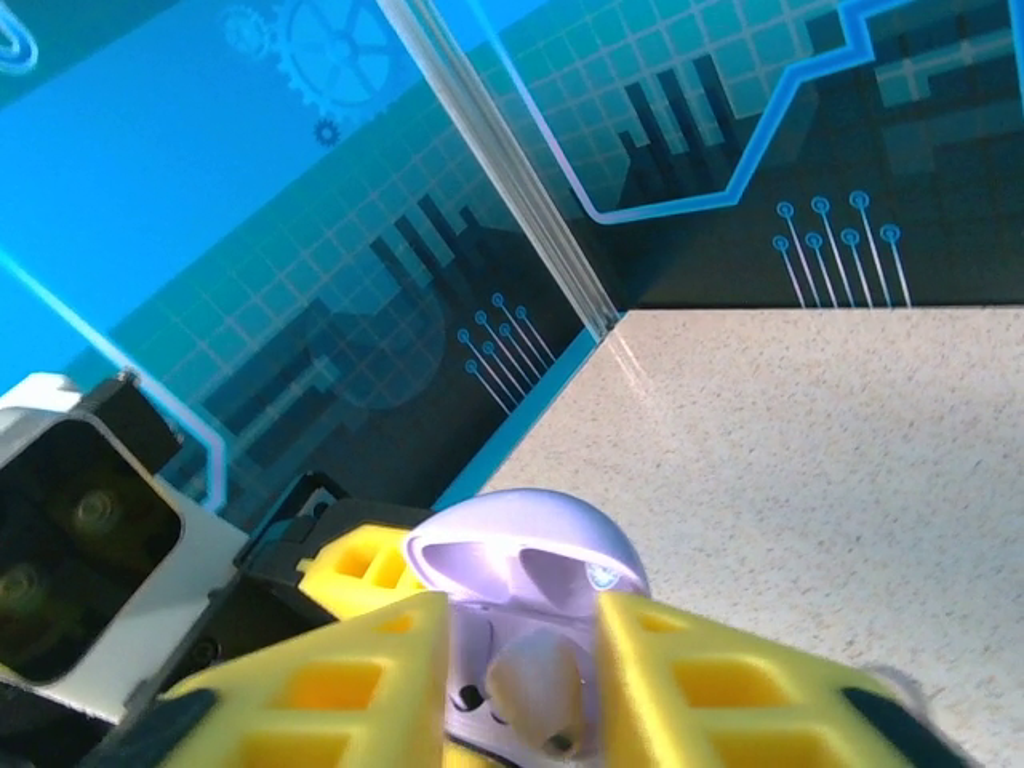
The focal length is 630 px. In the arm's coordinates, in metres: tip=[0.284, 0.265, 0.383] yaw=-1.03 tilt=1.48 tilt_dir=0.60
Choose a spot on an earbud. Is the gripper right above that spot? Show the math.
Earbud: pixel (528, 690)
Where the gripper would land: (558, 658)
Error right in the picture ≈ -0.005 m
Error up in the picture ≈ -0.004 m
Picture right, in the arm's axes = (cos(yaw), sin(yaw)) = (cos(-1.03), sin(-1.03)) = (0.515, -0.857)
Picture up, in the arm's axes = (-sin(yaw), cos(yaw)) = (0.857, 0.515)
Move = error right × picture right + error up × picture up = -0.005 × (0.515, -0.857) + (-0.004) × (0.857, 0.515) = (-0.006, 0.002) m
New position = tip + move = (0.284, 0.265) + (-0.006, 0.002) = (0.278, 0.267) m
Length of the move = √((-0.006)² + 0.002²) = 0.006 m
Lined up (within 0.02 m)? 0.006 < 0.02, so yes
